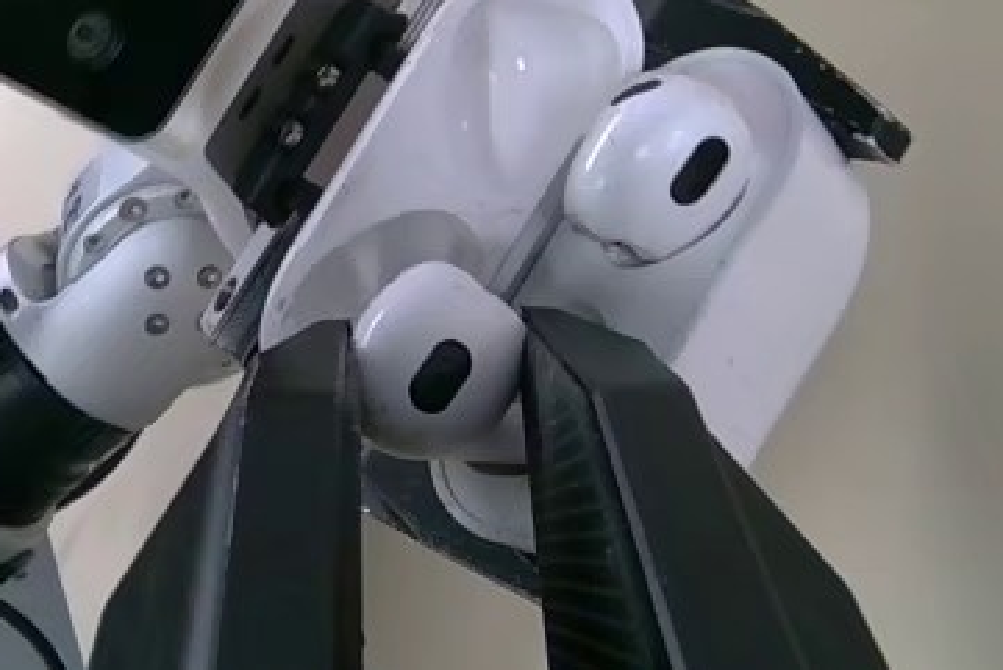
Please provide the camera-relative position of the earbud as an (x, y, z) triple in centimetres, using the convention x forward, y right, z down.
(11.1, 2.8, -1.0)
